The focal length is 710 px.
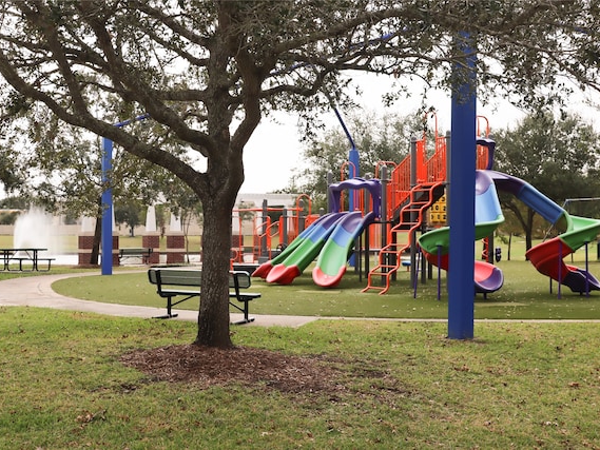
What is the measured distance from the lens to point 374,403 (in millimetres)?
6708

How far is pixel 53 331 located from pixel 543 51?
776 cm

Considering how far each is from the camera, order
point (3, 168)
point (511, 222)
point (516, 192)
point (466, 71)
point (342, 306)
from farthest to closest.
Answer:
point (511, 222)
point (516, 192)
point (342, 306)
point (3, 168)
point (466, 71)

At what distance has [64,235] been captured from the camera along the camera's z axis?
75772mm

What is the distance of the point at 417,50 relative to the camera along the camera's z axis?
285 inches

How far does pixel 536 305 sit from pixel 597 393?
7773mm

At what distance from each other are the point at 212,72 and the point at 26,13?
7.68ft

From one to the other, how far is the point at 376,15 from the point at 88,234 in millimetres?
28774

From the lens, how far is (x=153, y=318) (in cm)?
1215

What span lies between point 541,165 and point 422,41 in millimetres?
34686

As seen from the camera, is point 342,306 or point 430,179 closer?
point 342,306

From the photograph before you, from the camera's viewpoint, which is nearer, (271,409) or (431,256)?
(271,409)

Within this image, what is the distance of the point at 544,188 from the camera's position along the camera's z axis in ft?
130

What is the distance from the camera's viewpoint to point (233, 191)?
835cm

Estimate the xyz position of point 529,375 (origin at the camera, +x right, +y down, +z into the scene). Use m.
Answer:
(2.59, 1.70, 8.10)

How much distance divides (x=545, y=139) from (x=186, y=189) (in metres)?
23.1

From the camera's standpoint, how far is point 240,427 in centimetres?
594

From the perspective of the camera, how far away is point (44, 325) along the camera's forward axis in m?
11.2

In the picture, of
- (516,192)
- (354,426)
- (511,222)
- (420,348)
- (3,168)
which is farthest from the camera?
(511,222)

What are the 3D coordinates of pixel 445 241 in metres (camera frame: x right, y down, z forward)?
(3.23, 0.37, 15.92)

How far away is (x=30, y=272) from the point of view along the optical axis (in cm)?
2584

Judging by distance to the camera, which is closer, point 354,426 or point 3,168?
point 354,426

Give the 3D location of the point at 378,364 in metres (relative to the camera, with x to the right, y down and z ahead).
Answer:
(0.92, 1.65, 8.47)
